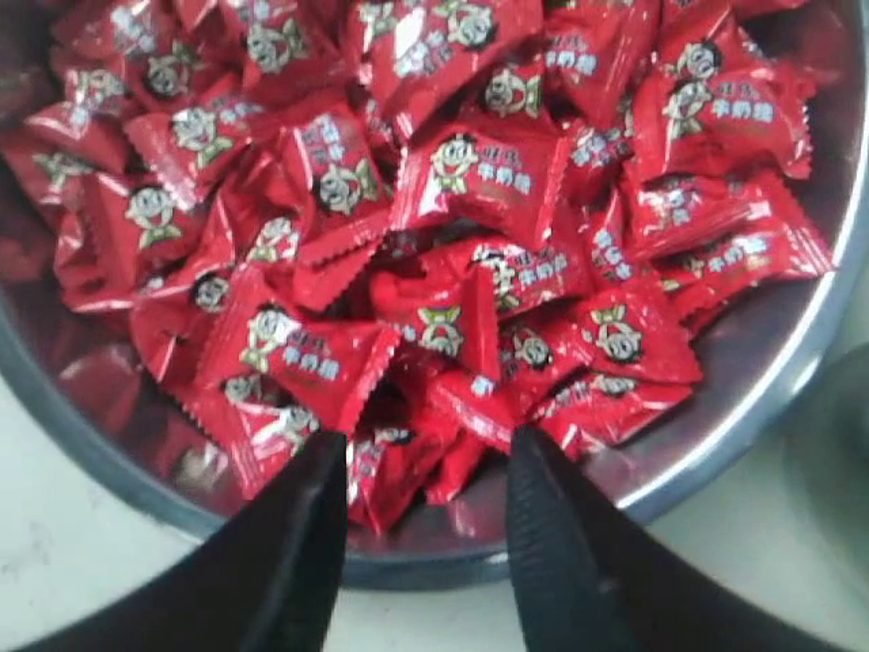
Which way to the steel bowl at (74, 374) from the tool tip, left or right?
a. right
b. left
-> b
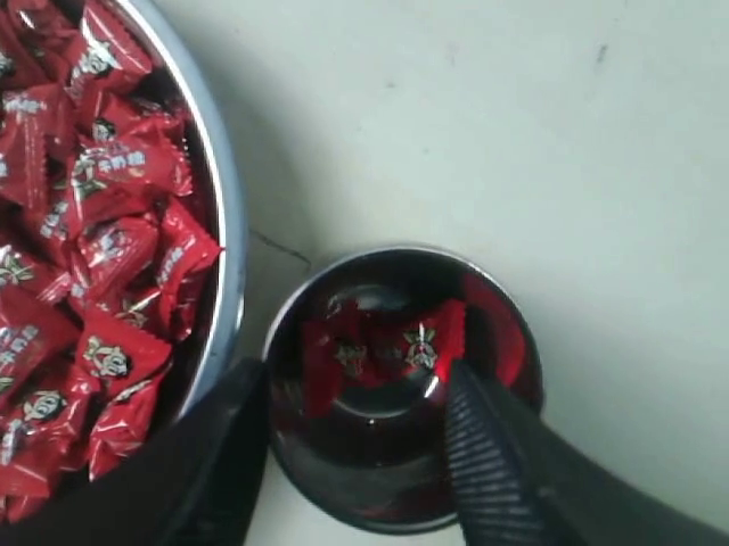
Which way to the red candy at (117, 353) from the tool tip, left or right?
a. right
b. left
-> b
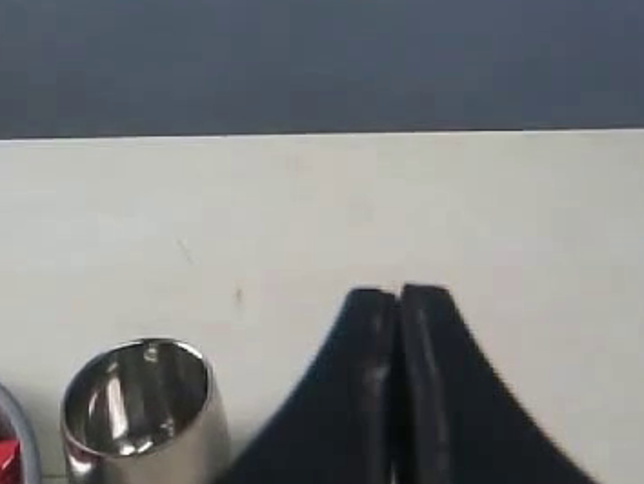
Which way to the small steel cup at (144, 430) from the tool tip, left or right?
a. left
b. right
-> a
